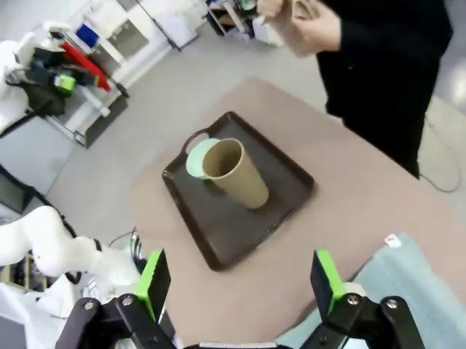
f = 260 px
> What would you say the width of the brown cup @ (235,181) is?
~75 millimetres
